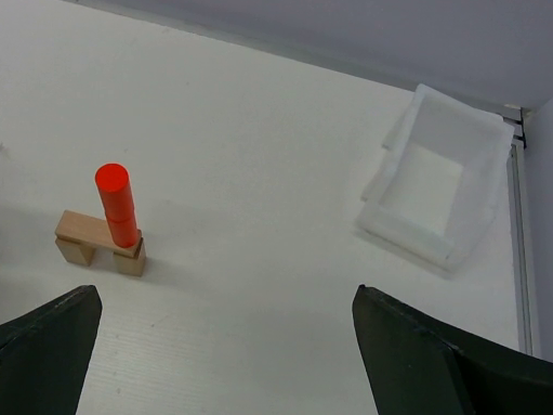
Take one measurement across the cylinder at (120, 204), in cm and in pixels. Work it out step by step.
Real span ≈ 2.3 cm
Endpoints: (104, 209), (132, 201)
Span in pixels = √((132 - 104)² + (209 - 201)²) = 29 px
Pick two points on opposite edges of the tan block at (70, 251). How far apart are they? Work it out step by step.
Real span ≈ 3.3 cm
Endpoints: (59, 248), (92, 257)
Span in pixels = √((92 - 59)² + (257 - 248)²) = 34 px
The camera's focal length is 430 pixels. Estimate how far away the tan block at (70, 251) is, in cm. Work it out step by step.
Depth = focal length · real span / span in pixels = 430 · 3.3 / 34 = 41.7 cm
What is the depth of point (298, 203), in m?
0.50
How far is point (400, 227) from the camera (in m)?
0.46
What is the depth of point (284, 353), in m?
0.43
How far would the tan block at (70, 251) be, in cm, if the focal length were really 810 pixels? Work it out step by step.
Depth = focal length · real span / span in pixels = 810 · 3.3 / 34 = 78.6 cm
